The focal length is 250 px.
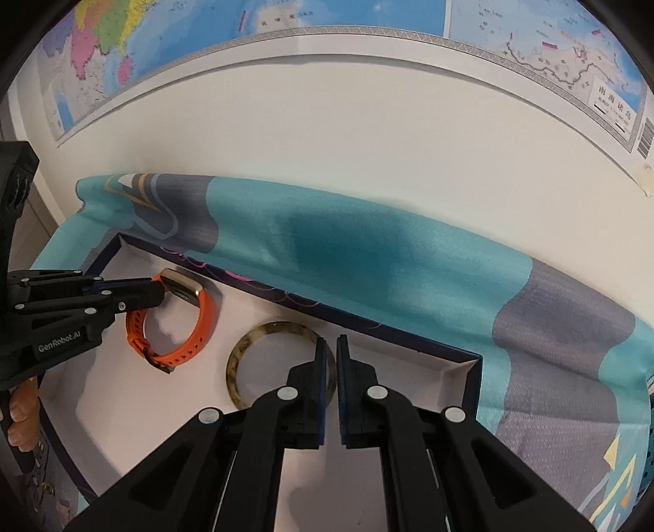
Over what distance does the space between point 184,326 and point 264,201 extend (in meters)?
0.10

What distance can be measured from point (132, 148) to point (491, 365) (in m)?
0.40

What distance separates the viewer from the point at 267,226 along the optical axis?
18.2cm

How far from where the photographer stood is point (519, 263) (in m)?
0.13

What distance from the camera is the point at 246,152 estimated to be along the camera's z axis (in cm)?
16.5

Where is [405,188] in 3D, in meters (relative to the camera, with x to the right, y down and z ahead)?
(0.048, -0.060, 0.145)

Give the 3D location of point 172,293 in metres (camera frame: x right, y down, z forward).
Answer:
(-0.112, 0.007, 0.155)

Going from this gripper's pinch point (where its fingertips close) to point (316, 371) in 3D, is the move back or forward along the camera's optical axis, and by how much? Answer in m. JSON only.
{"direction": "back", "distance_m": 0.039}

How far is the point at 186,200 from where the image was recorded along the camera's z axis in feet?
0.64

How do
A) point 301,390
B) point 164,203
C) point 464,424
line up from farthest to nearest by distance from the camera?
1. point 164,203
2. point 301,390
3. point 464,424

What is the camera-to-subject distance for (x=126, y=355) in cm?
13.4

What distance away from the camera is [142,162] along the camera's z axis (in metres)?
0.21

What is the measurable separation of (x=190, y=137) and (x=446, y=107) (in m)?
0.20

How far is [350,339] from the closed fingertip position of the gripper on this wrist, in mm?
14

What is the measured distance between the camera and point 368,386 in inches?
3.22

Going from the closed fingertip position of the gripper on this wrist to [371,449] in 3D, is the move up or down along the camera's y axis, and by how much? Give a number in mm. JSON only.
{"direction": "down", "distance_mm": 50}

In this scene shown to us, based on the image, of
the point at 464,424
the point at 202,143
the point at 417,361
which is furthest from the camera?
the point at 202,143

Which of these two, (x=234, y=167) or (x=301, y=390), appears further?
(x=234, y=167)

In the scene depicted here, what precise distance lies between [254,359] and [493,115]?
0.19 meters

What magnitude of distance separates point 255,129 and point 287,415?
0.17 metres

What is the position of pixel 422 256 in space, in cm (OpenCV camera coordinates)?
(6.0, -1.7, 15.2)

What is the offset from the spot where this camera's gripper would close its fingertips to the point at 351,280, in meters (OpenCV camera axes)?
(0.016, -0.039, 0.057)

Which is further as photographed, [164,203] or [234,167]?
[164,203]

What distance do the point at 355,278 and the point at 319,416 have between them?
0.409 feet

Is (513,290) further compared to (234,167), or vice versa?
(234,167)

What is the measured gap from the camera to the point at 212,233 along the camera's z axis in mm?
215

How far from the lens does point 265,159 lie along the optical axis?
0.542ft
